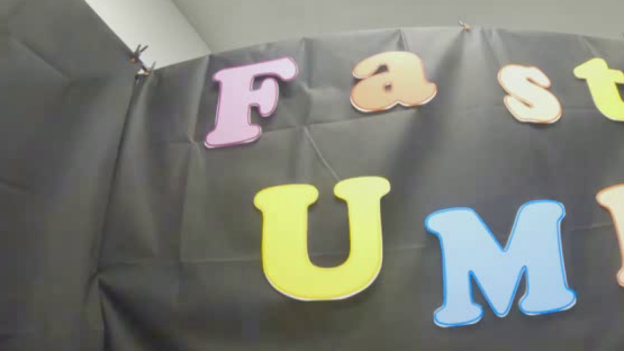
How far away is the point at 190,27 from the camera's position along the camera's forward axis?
263.9 cm

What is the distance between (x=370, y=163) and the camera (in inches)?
38.76

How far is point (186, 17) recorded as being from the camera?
2.602m

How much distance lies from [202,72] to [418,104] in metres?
0.817

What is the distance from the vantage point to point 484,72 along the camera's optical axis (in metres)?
1.044

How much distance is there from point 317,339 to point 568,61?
1277 millimetres

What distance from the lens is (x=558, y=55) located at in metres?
0.982

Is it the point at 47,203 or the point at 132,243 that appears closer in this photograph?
the point at 47,203

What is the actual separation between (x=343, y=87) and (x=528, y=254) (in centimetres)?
80.2

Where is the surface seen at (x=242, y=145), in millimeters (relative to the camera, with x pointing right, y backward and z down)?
(-219, -1111, -109)

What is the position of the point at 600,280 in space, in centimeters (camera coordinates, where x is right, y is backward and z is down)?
(71.7, -64.4, 27.2)

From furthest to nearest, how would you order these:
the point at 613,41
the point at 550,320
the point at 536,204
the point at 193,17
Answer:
1. the point at 193,17
2. the point at 613,41
3. the point at 536,204
4. the point at 550,320

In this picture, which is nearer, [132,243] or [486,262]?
[486,262]

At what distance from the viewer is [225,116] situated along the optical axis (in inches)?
46.54

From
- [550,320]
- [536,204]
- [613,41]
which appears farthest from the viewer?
[613,41]

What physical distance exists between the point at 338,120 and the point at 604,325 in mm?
994

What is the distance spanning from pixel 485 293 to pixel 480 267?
7.4 cm

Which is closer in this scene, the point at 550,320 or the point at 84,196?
the point at 550,320

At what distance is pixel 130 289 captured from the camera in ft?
3.015

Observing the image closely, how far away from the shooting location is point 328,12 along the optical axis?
2567 millimetres

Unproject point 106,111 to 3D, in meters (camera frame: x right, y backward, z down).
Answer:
(-0.736, -1.123, -0.280)

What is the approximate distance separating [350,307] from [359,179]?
15.06 inches

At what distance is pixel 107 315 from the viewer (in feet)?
2.871
